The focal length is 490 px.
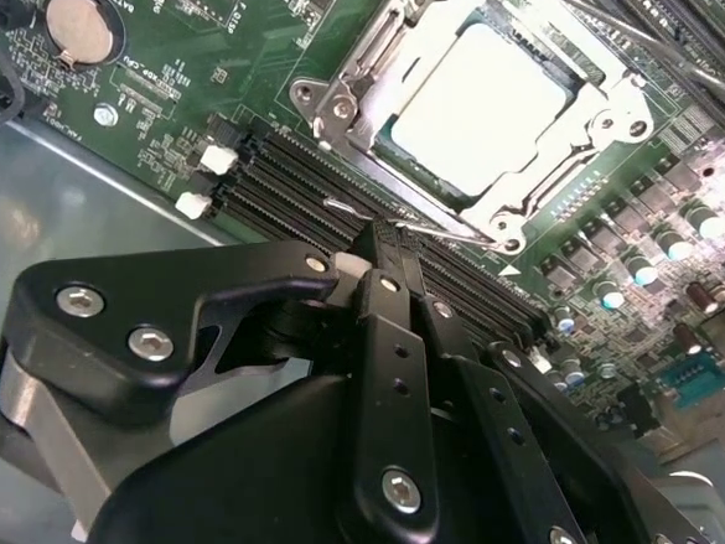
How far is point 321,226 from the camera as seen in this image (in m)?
0.185

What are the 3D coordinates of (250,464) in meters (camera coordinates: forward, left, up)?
(0.063, 0.015, -0.025)

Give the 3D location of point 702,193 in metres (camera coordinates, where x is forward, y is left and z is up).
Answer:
(0.173, -0.119, 0.027)

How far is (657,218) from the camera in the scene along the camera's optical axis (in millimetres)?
179

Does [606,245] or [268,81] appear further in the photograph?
[606,245]

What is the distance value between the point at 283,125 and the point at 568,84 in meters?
0.091

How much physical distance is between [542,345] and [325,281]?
125mm

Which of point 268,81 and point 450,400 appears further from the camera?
point 268,81

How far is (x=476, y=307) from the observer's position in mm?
204

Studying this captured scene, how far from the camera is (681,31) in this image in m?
0.144

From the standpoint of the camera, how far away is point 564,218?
0.592 feet

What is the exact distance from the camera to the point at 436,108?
153 millimetres

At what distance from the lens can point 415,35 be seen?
143mm

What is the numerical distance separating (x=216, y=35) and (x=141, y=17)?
0.023 metres

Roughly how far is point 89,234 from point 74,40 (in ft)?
0.196

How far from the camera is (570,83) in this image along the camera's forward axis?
5.94 inches

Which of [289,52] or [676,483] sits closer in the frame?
[289,52]

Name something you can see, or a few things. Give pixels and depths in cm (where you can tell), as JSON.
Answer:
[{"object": "cpu cover", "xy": [601, 118], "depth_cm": 15.4}, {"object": "thin wire lever", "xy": [421, 229]}]
